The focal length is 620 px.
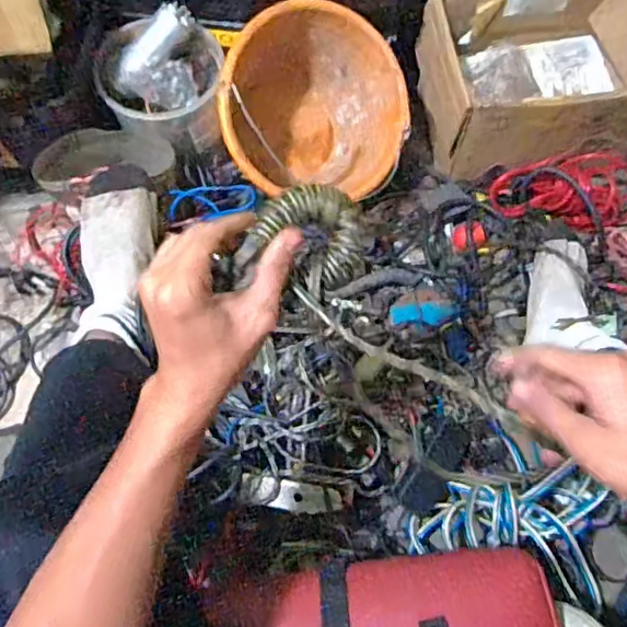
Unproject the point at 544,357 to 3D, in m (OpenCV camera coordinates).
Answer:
(0.144, 0.027, 0.388)

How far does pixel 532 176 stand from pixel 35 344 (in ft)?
2.337

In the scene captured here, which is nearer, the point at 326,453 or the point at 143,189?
the point at 326,453

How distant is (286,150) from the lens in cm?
94.8

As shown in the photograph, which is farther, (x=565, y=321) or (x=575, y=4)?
(x=575, y=4)

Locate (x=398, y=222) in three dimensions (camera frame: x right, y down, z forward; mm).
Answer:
(122, -130, 892)

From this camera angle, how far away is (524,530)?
2.326ft

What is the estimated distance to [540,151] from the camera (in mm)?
831

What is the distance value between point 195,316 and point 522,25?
77.6 cm

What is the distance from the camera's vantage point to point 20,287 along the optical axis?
86.7 centimetres

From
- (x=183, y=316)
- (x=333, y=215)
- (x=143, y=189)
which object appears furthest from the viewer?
(x=143, y=189)

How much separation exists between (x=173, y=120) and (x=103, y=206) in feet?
0.507

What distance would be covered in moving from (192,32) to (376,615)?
731mm

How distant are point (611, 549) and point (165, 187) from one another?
2.386 feet

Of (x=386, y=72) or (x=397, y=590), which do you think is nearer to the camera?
(x=397, y=590)

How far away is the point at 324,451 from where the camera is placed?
0.707 m

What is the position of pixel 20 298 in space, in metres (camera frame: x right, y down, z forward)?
(-0.408, -0.021, 0.865)

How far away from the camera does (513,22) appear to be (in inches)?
35.33

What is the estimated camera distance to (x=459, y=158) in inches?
33.90

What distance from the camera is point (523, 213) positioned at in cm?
87.9

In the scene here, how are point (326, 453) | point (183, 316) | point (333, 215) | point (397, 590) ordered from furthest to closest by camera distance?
point (326, 453) → point (397, 590) → point (333, 215) → point (183, 316)

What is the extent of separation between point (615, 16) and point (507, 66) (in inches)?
6.21

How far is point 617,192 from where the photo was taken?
2.866 feet
